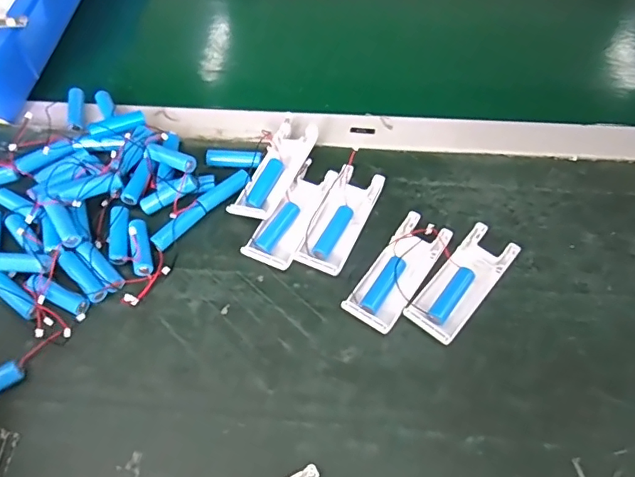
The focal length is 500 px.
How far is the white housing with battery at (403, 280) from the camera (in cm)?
38.8
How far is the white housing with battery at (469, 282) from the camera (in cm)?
38.5
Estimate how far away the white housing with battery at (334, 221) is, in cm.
41.7
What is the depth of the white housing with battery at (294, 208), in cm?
41.8
